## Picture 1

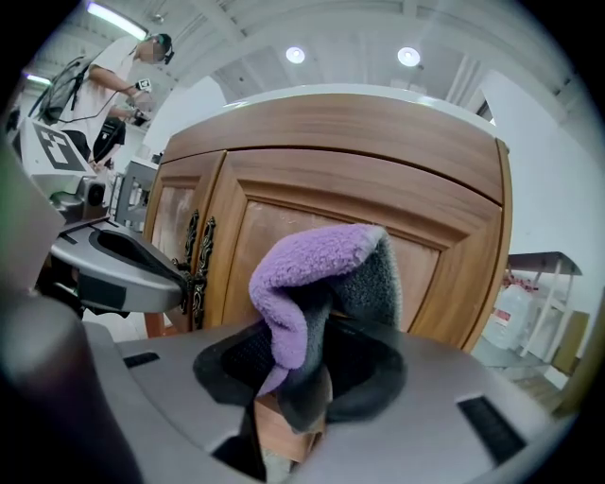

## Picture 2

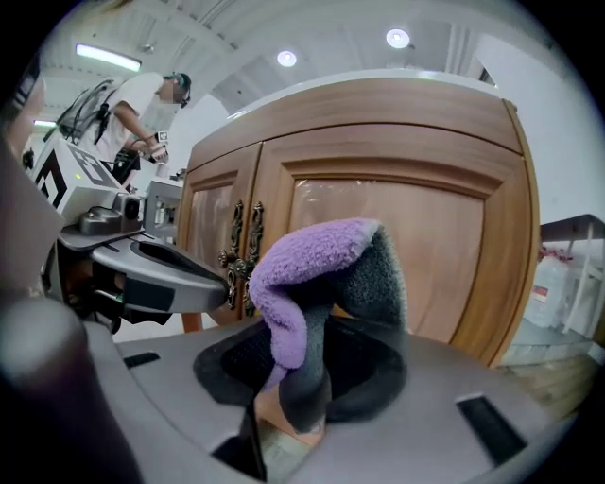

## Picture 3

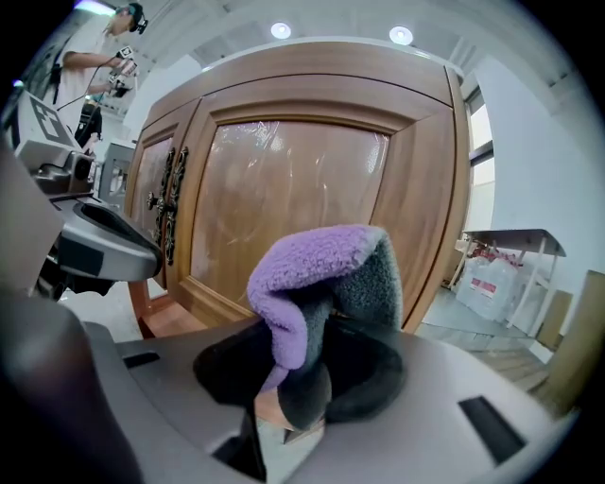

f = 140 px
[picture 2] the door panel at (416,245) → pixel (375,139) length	9.0 cm
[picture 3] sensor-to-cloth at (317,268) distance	6.1 cm
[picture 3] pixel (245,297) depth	12.4 cm
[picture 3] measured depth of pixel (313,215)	10.1 cm
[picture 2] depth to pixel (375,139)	9.3 cm
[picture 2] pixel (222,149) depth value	19.7 cm
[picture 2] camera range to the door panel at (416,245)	8.9 cm
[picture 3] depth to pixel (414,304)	8.2 cm
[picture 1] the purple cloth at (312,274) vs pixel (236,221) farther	pixel (236,221)
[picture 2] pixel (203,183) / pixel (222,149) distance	7.8 cm
